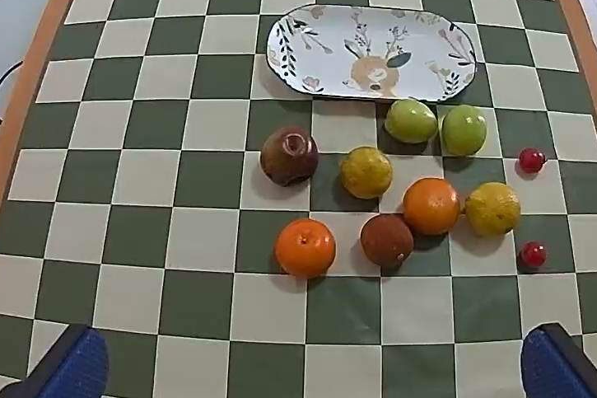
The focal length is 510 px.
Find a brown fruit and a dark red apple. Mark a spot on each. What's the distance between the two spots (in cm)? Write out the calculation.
Brown fruit: pixel (385, 239), depth ≈ 50.5 cm
Dark red apple: pixel (289, 156), depth ≈ 53.9 cm
Gap across the image ≈ 13.0 cm
Depth gap = 53.9 − 50.5 = 3.4 cm
Straight-line distance = √(gap across the image² + depth gap²) = √(13.0² + 3.4²) = 13.4 cm
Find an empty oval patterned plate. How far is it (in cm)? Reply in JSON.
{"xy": [371, 53], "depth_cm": 65.7}
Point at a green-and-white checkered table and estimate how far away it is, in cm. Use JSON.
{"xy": [112, 198], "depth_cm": 57.6}
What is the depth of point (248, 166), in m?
0.595
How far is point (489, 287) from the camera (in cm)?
52.9
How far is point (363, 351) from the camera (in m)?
0.502
